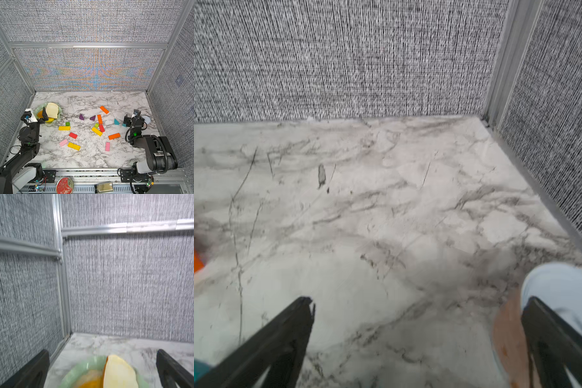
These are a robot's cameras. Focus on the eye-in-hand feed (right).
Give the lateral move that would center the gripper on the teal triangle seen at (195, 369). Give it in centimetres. Left 13.6 centimetres.
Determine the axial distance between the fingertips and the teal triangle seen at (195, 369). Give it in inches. 0.3 inches.
